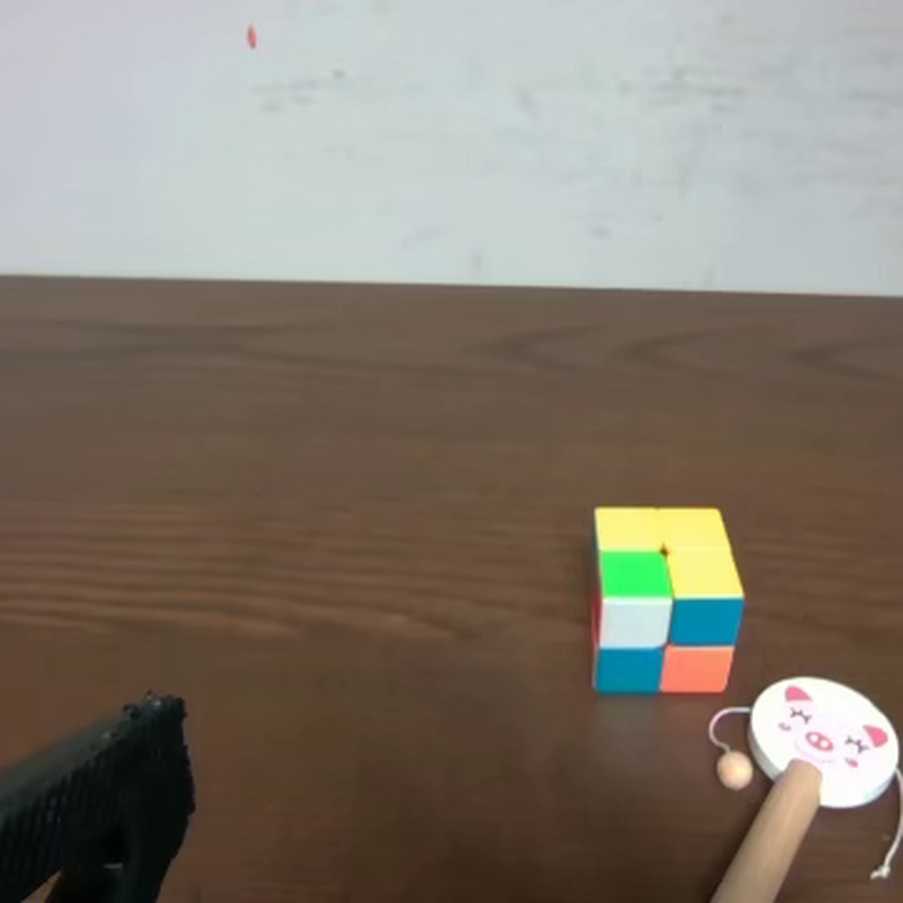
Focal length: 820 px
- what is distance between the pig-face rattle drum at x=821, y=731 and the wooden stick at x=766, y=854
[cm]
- 5.3 centimetres.
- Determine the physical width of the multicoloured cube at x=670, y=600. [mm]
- 50 millimetres.
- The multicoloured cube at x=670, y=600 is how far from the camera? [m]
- 0.279 metres.
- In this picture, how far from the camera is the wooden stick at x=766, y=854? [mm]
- 243 millimetres.
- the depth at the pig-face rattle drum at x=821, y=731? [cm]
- 28.1 centimetres.
